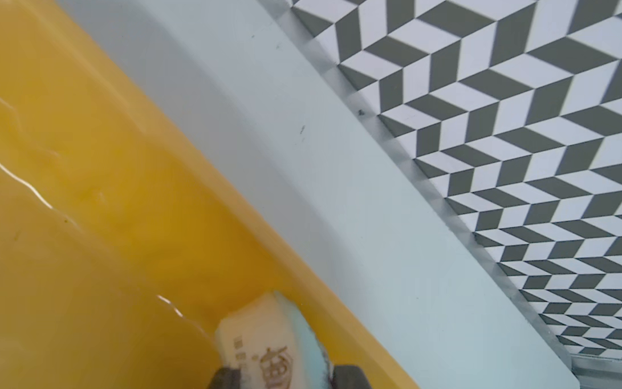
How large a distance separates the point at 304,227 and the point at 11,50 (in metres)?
0.171

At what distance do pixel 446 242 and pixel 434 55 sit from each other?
17.0 centimetres

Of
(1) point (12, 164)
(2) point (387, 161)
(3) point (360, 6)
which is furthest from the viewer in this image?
(2) point (387, 161)

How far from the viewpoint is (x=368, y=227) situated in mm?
278

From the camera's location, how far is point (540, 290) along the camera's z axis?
40.0 centimetres

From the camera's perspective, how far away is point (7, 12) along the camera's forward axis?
0.243 feet

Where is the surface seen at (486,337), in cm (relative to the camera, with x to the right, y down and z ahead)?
(14.8, 11.4, 37.5)

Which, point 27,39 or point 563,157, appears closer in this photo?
point 27,39

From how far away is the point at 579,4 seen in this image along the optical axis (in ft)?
0.618

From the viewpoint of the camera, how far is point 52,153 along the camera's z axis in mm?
105

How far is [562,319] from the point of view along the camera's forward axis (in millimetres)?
427

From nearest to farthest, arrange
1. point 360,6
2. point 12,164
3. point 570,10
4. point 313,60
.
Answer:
point 12,164 < point 570,10 < point 360,6 < point 313,60

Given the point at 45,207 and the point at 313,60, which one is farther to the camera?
the point at 313,60

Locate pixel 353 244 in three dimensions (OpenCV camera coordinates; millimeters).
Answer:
(26, 30, 262)

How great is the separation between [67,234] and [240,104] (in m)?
0.117

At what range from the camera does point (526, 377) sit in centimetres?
42.0

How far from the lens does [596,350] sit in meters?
0.457

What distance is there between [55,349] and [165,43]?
0.437 ft

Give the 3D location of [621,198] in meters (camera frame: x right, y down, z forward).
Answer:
(0.200, 0.000, 0.287)

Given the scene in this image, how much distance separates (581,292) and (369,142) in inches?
9.43

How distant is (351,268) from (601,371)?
1.255 feet

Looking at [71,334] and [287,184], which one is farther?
[287,184]

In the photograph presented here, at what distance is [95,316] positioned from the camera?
0.123 metres
